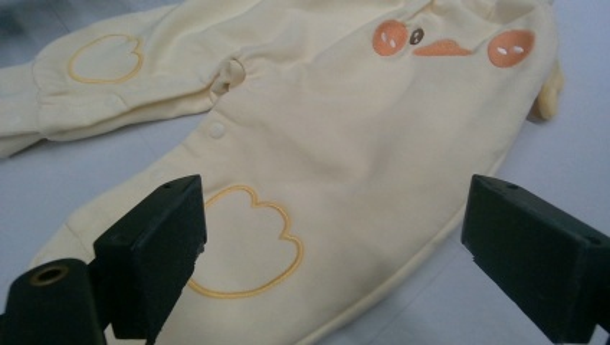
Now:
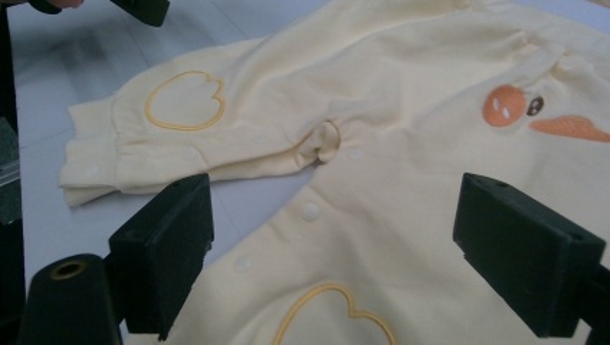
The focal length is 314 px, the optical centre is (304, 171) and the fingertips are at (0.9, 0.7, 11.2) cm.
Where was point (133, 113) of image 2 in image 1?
[55, 71]
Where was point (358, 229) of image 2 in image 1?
[259, 139]
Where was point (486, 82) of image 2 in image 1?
[376, 20]
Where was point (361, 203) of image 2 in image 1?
[261, 119]
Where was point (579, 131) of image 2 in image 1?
[448, 51]
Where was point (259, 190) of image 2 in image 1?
[179, 126]
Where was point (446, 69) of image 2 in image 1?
[346, 15]
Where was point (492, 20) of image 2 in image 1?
out of view
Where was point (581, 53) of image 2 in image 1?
out of view
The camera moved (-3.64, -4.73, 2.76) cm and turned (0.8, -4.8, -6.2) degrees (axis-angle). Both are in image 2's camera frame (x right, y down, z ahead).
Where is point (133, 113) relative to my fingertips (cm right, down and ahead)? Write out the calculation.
In image 1: (55, 71)
Lens distortion: small
Without the rotation = (55, 71) rotated by (-0.8, 4.8, 6.2) degrees = (107, 58)
Disparity in y = 58 - 113 = -55 px
Pixels from centre = 58 - 171 = -113 px
Depth = (focal length * move down - pixels from centre * move ahead) / disparity = (314 * (-4.73) - (-113) * 2.76) / (-55) = (-1485.22 - (-311.88)) / (-55) = -1173.34 / (-55) = 21.3 cm
Right of the camera = (x - centre x) * depth / focal length = (133 - 304) * 21.3 / 314 = -11.6 cm
Down from the camera = (y - centre y) * depth / focal length = (113 - 171) * 21.3 / 314 = -3.9 cm
From the fingertips = (right, down, depth) - fingertips = (-11.6, -3.9, 21.3) - (0.9, 0.7, 11.2) = (-12.5, -4.6, 10.1) cm
Is that point where the fingertips would close? no
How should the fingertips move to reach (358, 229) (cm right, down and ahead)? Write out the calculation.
In image 1: (259, 139)
Lens distortion: small
Without the rotation = (259, 139) rotated by (-0.8, 4.8, 6.2) degrees = (289, 140)
Disparity in y = 140 - 229 = -89 px
Pixels from centre = 140 - 171 = -31 px
Depth = (focal length * move down - pixels from centre * move ahead) / disparity = (314 * (-4.73) - (-31) * 2.76) / (-89) = (-1485.22 - (-85.56)) / (-89) = -1399.66 / (-89) = 15.7 cm
Right of the camera = (x - centre x) * depth / focal length = (358 - 304) * 15.7 / 314 = 2.7 cm
Down from the camera = (y - centre y) * depth / focal length = (229 - 171) * 15.7 / 314 = 2.9 cm
From the fingertips = (right, down, depth) - fingertips = (2.7, 2.9, 15.7) - (0.9, 0.7, 11.2) = (1.8, 2.2, 4.5) cm
Is that point where the fingertips would close? no
